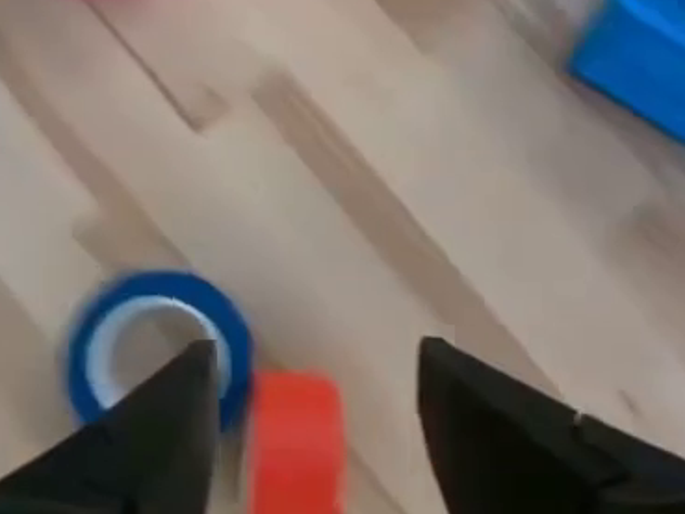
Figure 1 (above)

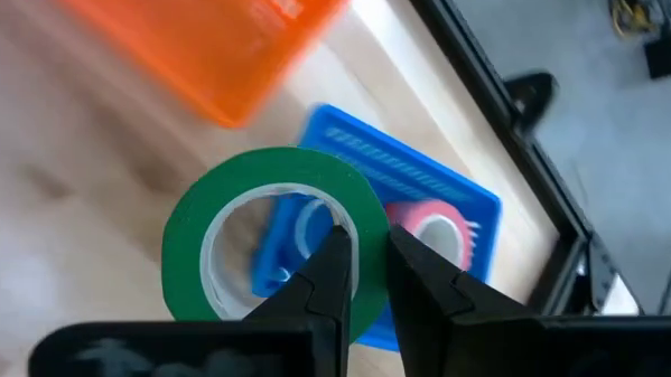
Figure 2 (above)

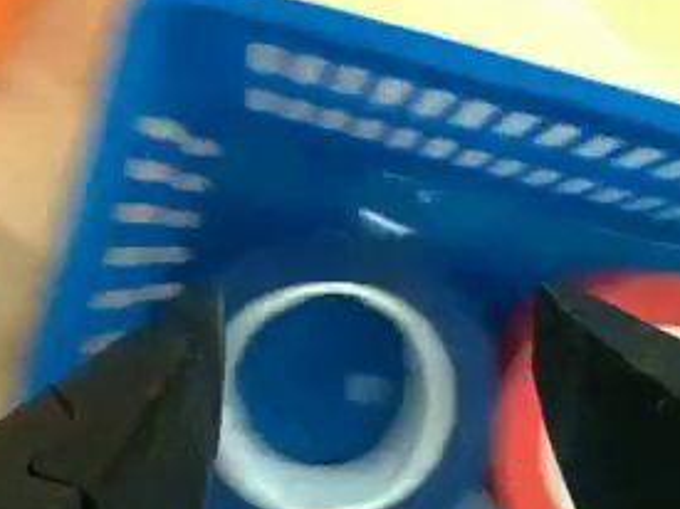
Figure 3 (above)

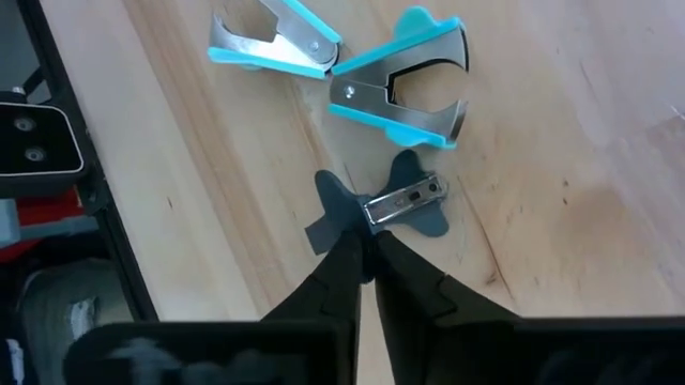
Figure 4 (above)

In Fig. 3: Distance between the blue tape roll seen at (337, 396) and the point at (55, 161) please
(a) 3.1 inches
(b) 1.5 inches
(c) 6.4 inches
(a)
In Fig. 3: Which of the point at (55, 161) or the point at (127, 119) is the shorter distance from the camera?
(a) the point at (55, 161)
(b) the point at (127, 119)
(b)
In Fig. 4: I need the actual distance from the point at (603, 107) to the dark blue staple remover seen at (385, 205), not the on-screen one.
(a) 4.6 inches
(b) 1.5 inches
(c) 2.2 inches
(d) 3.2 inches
(d)
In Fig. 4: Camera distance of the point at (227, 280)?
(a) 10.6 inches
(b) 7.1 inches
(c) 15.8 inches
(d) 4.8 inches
(b)
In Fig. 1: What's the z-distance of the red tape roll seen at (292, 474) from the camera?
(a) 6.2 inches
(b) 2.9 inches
(a)
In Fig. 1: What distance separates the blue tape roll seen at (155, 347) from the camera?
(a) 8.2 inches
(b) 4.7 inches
(a)
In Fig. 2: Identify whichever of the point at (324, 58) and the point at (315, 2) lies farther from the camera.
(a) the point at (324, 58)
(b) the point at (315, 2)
(a)
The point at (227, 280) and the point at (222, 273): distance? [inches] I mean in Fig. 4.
0.2 inches
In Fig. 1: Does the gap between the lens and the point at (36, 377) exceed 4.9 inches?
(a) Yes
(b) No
(a)
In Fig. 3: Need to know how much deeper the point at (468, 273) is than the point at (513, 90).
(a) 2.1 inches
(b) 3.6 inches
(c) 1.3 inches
(a)
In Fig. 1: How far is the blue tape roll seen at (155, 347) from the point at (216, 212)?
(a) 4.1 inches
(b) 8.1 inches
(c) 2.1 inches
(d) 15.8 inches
(c)
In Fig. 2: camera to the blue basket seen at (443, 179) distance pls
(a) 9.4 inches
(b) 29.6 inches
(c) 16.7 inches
(a)
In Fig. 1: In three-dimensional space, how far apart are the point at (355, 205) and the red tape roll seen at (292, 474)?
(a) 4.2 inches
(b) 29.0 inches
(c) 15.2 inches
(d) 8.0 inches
(a)
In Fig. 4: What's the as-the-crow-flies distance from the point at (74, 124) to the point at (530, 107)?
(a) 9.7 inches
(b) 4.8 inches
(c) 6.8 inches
(a)
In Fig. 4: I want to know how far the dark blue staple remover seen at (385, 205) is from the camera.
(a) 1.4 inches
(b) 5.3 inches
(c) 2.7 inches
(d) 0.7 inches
(b)
